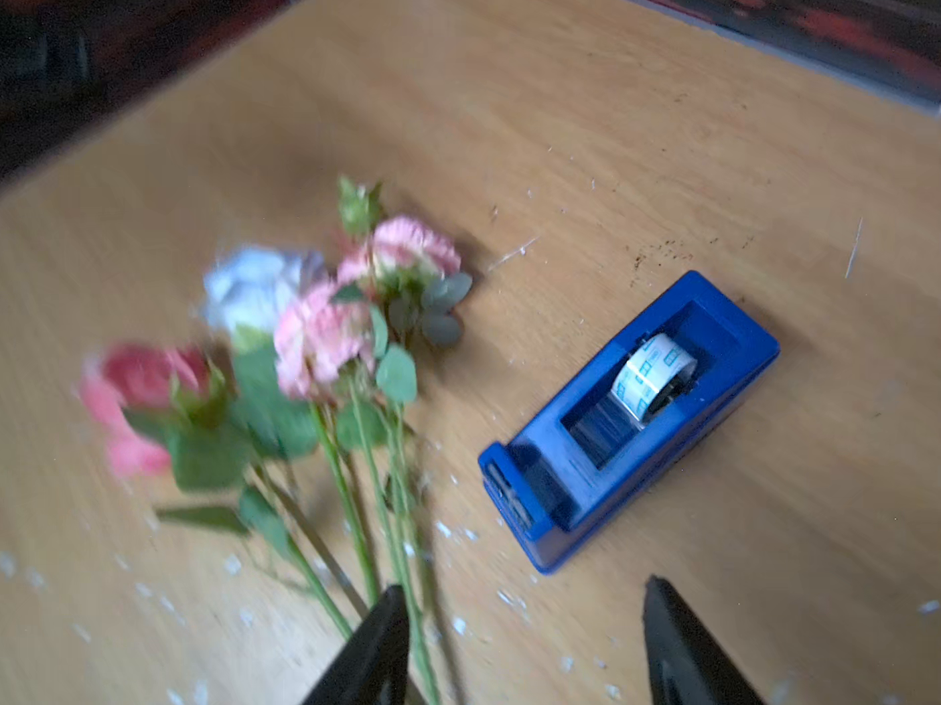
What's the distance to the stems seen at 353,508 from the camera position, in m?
About 0.268 m from the camera.
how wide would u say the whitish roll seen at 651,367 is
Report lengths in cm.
Approximately 3.7 cm.
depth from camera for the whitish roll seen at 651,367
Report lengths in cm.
Its depth is about 20.2 cm.
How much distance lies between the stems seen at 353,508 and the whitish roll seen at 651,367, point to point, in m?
They're about 0.188 m apart.
